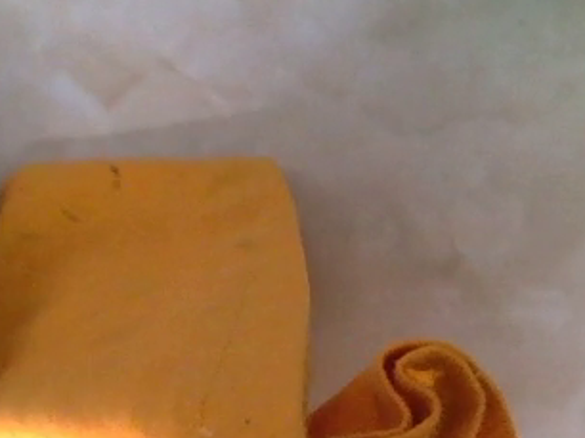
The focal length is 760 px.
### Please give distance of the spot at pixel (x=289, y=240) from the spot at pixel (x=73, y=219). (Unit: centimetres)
8.8 cm

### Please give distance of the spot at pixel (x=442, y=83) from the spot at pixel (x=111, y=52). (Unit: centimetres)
12.7 cm

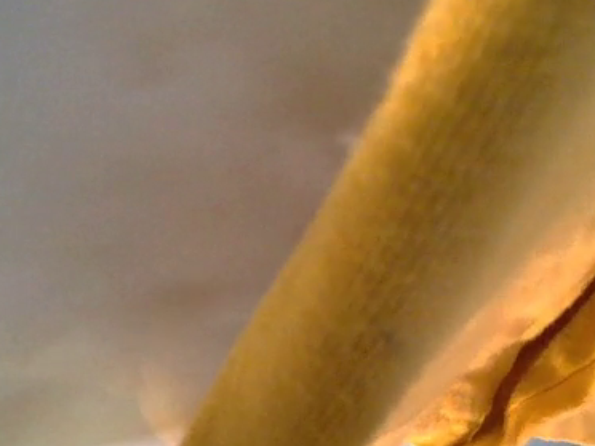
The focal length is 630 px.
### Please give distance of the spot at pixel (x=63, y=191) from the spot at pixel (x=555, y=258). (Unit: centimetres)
10.7 cm

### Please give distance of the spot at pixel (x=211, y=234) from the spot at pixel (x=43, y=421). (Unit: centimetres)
3.6 cm

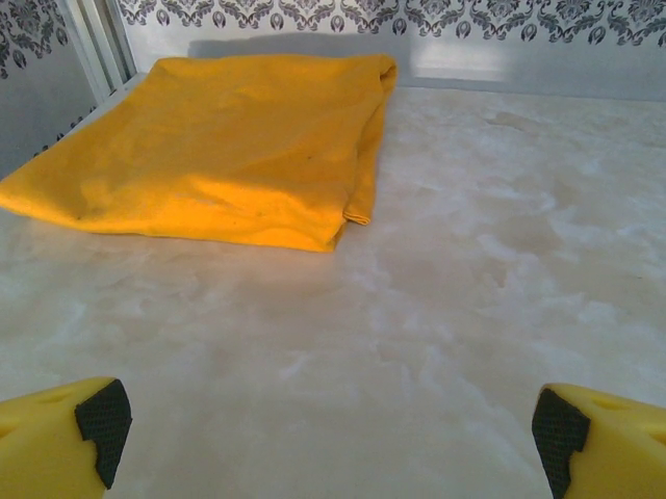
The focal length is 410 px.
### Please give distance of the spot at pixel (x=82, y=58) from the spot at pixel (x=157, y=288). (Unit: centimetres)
33.2 cm

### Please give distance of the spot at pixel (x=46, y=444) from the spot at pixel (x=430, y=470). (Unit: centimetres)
13.1 cm

